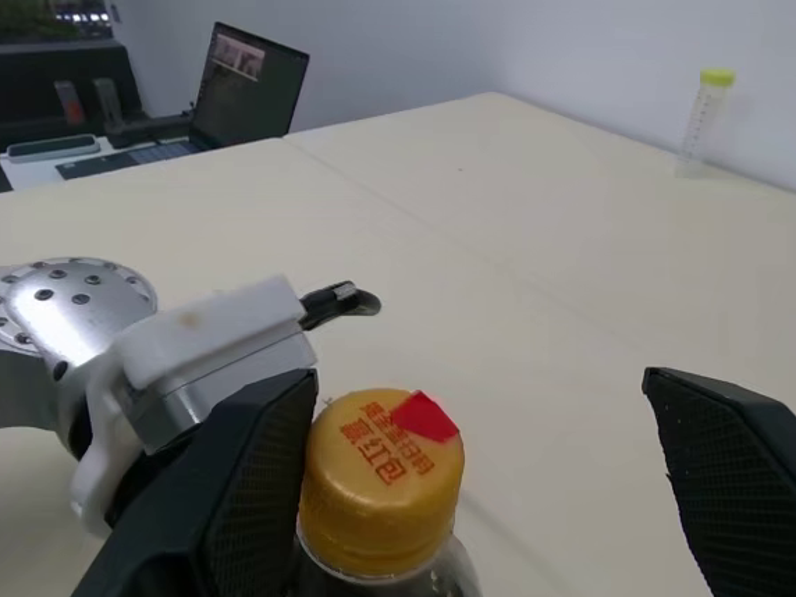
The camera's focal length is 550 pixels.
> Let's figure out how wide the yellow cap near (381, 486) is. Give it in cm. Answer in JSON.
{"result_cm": 2.6}
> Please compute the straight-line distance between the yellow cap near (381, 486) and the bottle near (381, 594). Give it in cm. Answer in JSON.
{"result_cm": 2.6}
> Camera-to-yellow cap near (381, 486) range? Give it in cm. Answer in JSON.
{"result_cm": 8.9}
